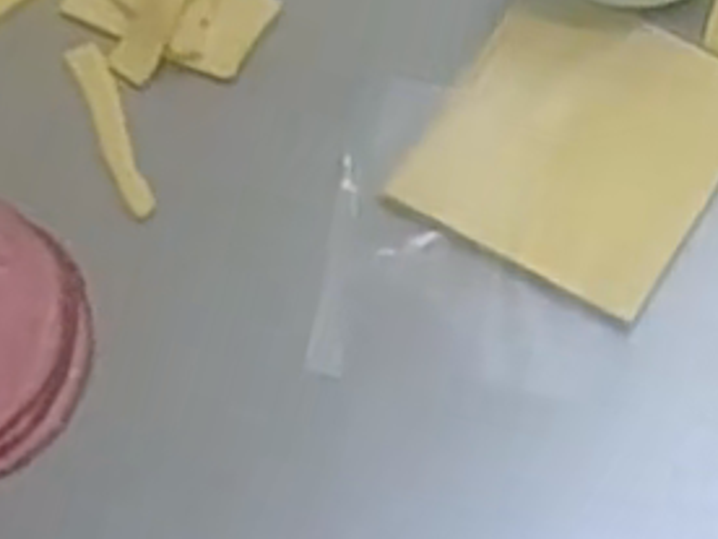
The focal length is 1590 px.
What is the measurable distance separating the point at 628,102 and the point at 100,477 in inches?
8.83

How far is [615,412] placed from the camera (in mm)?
524

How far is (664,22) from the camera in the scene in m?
0.58

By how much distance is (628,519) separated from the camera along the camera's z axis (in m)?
0.51

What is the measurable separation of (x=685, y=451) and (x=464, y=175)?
0.404 feet

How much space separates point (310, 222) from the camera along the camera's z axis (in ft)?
1.82

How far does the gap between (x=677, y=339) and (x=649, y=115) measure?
87 mm

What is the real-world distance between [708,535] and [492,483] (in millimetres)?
72

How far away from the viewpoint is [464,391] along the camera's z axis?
1.734ft

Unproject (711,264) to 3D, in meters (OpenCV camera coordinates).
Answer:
(0.122, -0.002, 0.543)

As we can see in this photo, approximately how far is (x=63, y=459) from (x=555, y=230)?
0.18 m

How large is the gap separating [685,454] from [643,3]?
17.5 centimetres

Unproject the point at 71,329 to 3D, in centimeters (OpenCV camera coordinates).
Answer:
(-9.6, 2.0, 55.2)

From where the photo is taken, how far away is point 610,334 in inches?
21.09

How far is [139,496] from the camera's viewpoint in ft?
1.73

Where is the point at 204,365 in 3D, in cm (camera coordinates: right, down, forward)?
(-5.1, 3.2, 54.2)

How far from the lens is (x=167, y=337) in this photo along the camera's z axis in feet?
1.80

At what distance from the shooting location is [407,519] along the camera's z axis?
51.6cm
